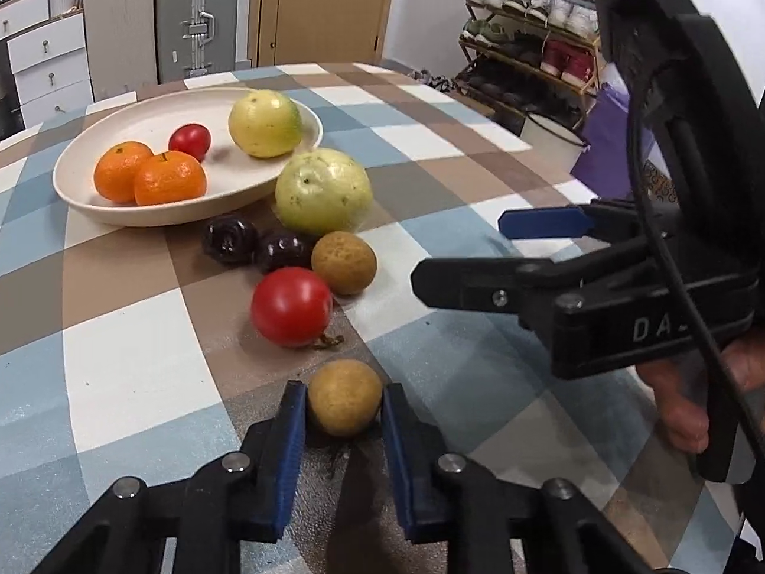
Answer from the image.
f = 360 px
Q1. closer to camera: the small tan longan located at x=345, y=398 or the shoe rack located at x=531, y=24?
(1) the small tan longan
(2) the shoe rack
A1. (1) the small tan longan

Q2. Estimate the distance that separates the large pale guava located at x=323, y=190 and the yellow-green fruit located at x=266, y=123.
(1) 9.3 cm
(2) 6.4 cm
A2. (1) 9.3 cm

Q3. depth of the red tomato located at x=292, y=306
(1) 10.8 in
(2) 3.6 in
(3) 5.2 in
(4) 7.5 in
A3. (3) 5.2 in

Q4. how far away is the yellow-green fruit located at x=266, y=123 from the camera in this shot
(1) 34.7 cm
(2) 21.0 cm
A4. (2) 21.0 cm

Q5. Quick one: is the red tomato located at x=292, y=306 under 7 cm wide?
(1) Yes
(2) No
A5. (1) Yes

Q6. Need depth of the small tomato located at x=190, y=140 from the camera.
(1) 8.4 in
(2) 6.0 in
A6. (1) 8.4 in

